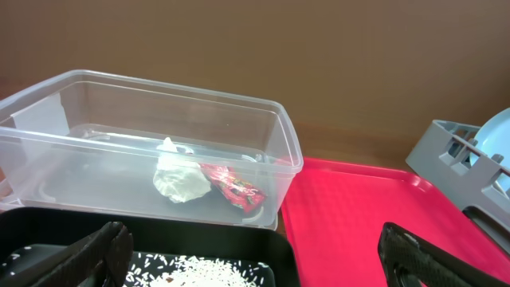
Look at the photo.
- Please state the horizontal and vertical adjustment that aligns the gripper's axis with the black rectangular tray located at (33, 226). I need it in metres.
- Left 0.208 m / down 0.102 m
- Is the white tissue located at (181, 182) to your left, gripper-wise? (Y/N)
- Y
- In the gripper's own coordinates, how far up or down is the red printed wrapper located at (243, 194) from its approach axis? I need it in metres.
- Down 0.100 m
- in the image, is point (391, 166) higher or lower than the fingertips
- Higher
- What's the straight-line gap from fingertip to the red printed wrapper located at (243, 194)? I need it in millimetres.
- 186 mm
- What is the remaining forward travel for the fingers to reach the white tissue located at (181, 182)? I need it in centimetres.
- 15.1 cm
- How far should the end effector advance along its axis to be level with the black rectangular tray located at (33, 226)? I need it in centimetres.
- 11.0 cm
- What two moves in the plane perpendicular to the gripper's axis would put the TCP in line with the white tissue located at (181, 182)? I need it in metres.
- Left 0.077 m / down 0.081 m
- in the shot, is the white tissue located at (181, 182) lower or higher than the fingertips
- Higher
